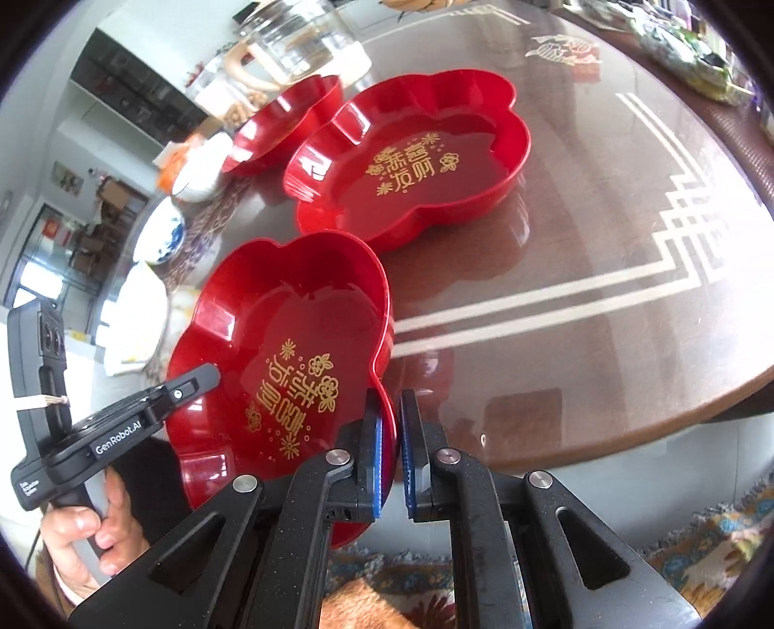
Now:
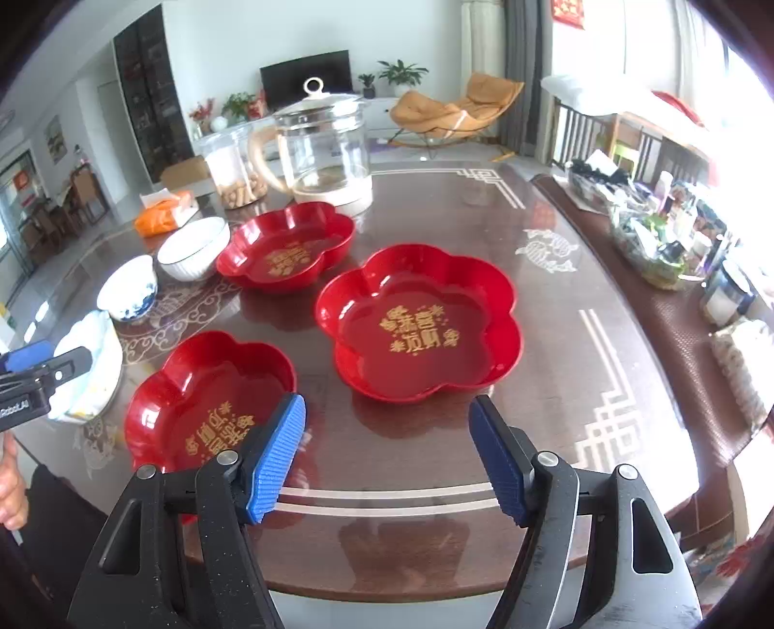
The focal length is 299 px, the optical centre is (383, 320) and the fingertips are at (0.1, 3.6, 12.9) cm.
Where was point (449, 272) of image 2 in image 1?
[437, 95]
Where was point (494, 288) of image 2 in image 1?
[489, 92]
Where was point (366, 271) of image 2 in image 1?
[339, 122]
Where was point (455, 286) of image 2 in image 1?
[451, 108]
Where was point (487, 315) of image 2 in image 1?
[492, 124]
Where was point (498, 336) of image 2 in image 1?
[505, 141]
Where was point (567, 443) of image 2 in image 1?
[641, 234]
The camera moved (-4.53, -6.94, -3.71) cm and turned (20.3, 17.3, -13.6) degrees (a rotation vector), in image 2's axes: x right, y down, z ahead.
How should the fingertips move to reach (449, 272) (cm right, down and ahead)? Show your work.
In image 1: (437, 95)
Lens distortion: too large to triangulate
Depth by eye ≈ 30.5 cm
Right of the camera ≈ 6.9 cm
Down from the camera ≈ -5.0 cm
Offset = (right, down, depth) - fingertips = (6.9, -5.0, 30.5) - (0.1, 3.6, 12.9) = (6.8, -8.6, 17.6) cm
Between the fingers? no
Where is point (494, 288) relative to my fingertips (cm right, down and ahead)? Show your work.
In image 1: (489, 92)
Lens distortion: too large to triangulate
Depth by eye ≈ 27.8 cm
Right of the camera ≈ 10.9 cm
Down from the camera ≈ -3.1 cm
Offset = (right, down, depth) - fingertips = (10.9, -3.1, 27.8) - (0.1, 3.6, 12.9) = (10.8, -6.7, 14.9) cm
Between the fingers? no
